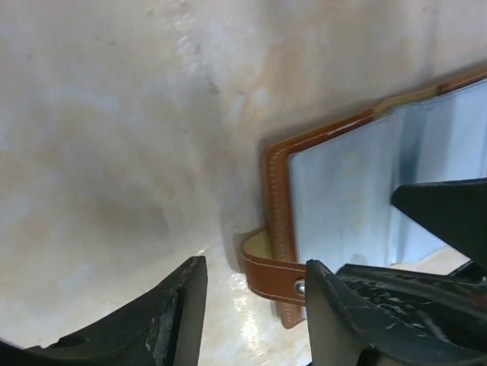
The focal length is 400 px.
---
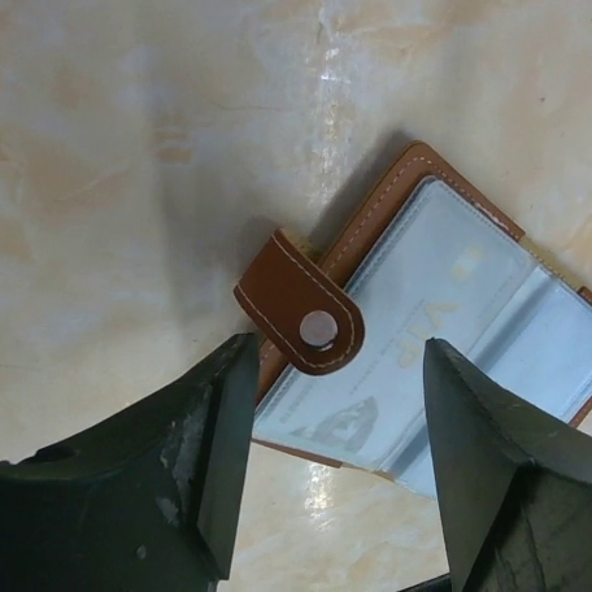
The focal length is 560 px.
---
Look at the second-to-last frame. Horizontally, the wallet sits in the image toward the right.
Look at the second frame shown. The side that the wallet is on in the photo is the right.
